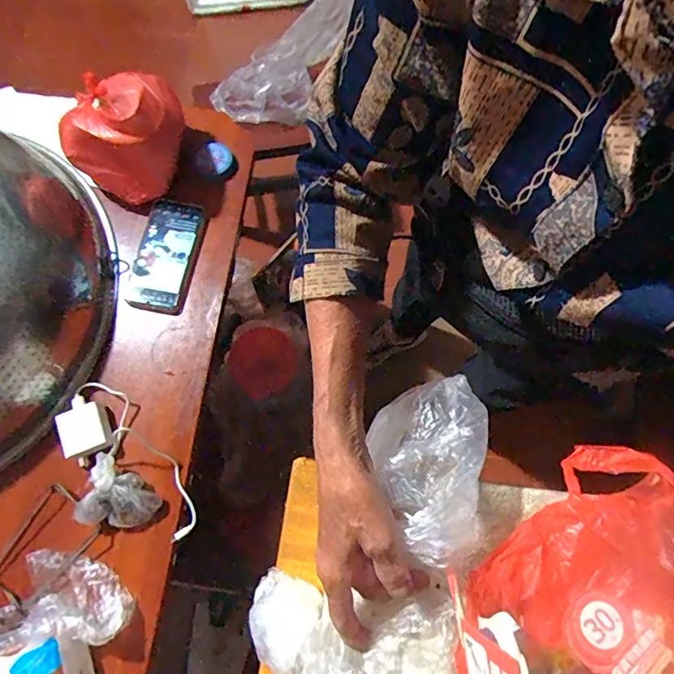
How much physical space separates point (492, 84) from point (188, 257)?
0.549 metres

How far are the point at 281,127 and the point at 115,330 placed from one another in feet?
2.304

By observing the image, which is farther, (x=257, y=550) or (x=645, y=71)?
(x=257, y=550)

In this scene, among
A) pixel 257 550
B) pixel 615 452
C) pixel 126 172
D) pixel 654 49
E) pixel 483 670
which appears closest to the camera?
pixel 654 49

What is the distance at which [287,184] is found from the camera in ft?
4.503

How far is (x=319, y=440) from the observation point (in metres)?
0.349

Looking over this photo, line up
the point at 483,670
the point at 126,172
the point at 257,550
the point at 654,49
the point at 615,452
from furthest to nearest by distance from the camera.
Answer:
the point at 257,550, the point at 126,172, the point at 615,452, the point at 483,670, the point at 654,49

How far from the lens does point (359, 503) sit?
334mm

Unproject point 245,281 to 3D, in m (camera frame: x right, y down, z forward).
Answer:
(-0.258, -0.157, 1.377)

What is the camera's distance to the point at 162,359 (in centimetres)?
66.0

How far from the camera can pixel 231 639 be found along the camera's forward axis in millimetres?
1050

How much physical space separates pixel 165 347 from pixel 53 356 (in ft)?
0.469

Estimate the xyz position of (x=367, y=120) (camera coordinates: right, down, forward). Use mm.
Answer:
(20, -142, 321)

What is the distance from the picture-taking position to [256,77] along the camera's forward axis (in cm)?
110.0

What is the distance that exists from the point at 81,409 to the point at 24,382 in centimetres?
7.2

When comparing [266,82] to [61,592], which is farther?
[266,82]

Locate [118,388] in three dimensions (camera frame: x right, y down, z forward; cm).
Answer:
(-28.8, 6.8, 64.4)

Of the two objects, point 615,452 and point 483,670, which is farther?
point 615,452

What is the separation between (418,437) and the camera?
15.83 inches

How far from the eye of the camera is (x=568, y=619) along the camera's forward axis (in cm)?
38.1

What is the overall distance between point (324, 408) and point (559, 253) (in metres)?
0.185

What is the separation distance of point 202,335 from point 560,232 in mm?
523

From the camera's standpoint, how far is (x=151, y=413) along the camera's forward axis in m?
0.644
